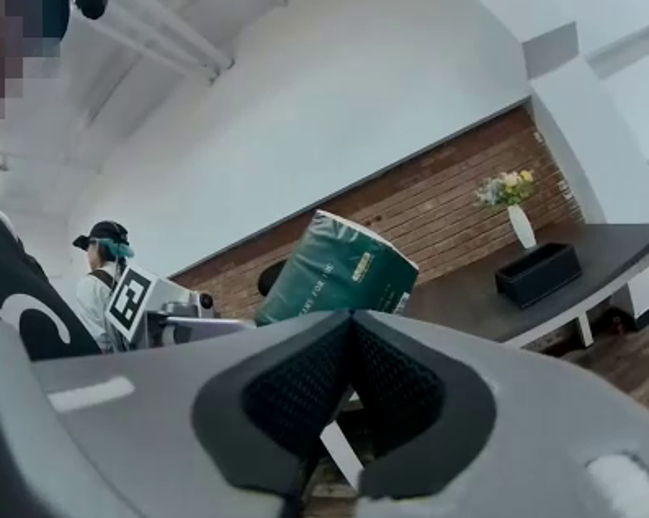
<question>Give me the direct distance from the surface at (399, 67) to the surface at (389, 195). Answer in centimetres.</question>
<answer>76.7 centimetres</answer>
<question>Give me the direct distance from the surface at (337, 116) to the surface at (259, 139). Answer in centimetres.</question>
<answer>60.2 centimetres</answer>
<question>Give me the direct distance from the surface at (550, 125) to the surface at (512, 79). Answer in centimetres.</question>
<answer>31.7 centimetres</answer>
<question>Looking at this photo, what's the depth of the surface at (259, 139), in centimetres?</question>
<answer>156.0 centimetres</answer>
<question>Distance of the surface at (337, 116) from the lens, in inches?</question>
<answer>50.9 inches</answer>
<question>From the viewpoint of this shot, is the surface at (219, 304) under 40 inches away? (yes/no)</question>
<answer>No</answer>
